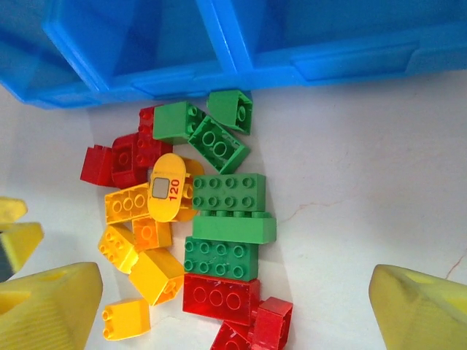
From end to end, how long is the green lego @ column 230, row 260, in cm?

About 6.5 centimetres, I think.

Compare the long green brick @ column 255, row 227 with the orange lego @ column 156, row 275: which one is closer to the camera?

The long green brick is in front.

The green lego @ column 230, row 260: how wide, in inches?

Roughly 1.1 inches.

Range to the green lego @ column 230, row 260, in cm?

Roughly 23.6 centimetres.

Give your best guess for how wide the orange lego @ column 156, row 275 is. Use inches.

Maybe 2.1 inches.

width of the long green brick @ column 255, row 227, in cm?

I'd put it at 2.4 centimetres.

